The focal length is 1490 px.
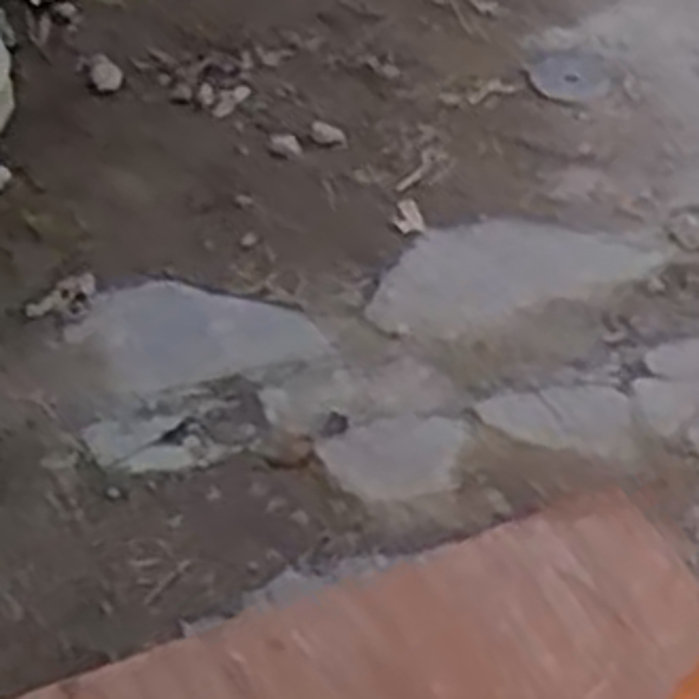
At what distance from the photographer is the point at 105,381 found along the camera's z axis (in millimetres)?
1068

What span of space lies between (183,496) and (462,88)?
1.990 ft

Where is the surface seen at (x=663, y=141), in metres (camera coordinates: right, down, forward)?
(0.289, -0.191, 1.400)

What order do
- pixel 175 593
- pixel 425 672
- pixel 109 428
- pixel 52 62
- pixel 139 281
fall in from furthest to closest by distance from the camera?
pixel 52 62
pixel 139 281
pixel 109 428
pixel 175 593
pixel 425 672

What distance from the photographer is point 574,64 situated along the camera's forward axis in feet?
4.85

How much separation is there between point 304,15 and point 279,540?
2.277 ft

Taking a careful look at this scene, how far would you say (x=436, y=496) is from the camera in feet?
3.31

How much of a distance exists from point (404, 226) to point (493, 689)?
28.77 inches

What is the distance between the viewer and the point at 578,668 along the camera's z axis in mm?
594

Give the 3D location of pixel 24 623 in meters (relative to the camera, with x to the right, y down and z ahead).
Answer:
(-0.199, 0.167, 0.894)

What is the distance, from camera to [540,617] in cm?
60.6

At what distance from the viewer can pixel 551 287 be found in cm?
122.0

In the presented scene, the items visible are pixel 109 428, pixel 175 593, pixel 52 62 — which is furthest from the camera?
pixel 52 62

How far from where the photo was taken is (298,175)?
1.31 meters

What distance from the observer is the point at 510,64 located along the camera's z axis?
1.47 metres

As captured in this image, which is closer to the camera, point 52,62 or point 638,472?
point 638,472

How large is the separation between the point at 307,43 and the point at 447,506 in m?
0.62

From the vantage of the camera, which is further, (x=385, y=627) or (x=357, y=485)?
(x=357, y=485)

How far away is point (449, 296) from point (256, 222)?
0.575ft

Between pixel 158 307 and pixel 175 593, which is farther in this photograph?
pixel 158 307

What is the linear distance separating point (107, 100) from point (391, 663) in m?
0.86

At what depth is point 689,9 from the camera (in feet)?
5.11

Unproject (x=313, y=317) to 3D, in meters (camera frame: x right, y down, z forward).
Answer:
(-0.028, -0.024, 1.155)
